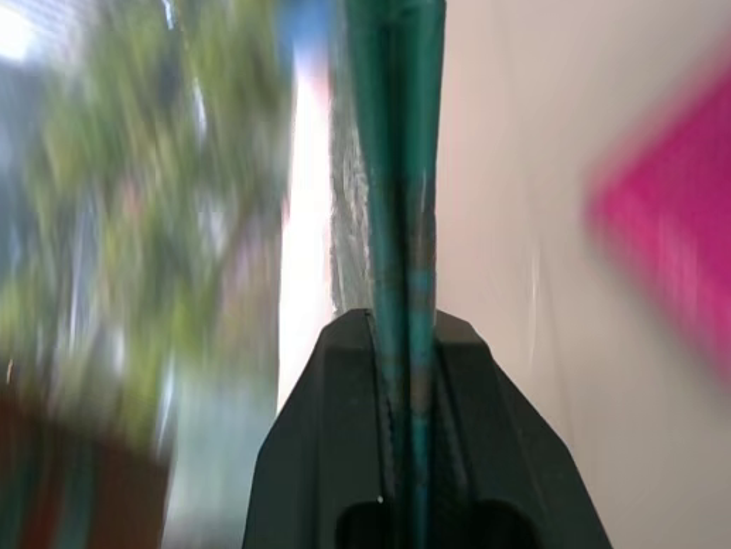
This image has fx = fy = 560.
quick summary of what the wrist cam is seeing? A motion-blurred view of a dark gripper with teal fingers over a pale surface, with a bright pink object on the right and blurry greenery on the left.
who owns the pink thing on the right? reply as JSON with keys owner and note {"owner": null, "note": "can't tell ownership from the photo"}
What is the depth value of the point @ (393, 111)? About 6.5 cm.
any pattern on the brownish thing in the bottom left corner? Blurry stripes
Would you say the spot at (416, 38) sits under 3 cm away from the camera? No.
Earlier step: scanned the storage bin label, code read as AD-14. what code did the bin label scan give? AD-14
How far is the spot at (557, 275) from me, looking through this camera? About 38.4 cm.
